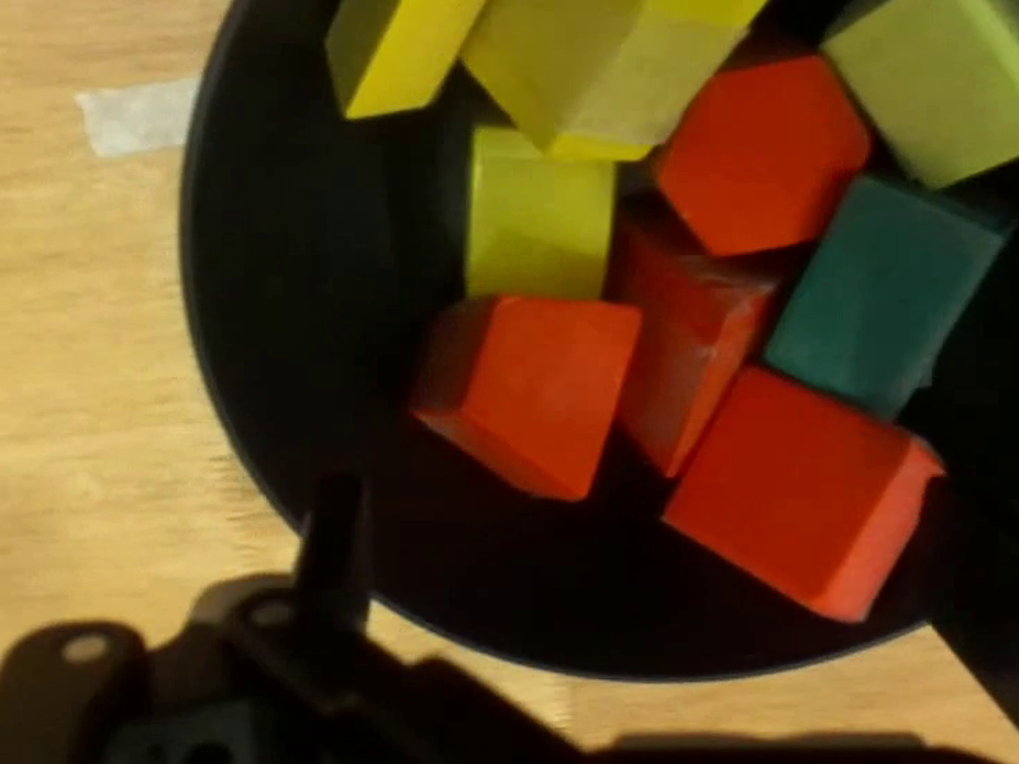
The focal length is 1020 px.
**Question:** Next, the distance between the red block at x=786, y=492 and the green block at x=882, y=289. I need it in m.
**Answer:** Around 0.042 m.

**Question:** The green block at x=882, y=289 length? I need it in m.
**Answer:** Approximately 0.041 m.

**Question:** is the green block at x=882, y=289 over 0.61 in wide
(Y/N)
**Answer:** Y.

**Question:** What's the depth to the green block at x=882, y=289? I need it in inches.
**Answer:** 7.4 in or so.

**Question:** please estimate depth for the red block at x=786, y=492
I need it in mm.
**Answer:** About 198 mm.

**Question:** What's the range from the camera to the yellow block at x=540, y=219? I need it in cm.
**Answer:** I'd say 19.9 cm.

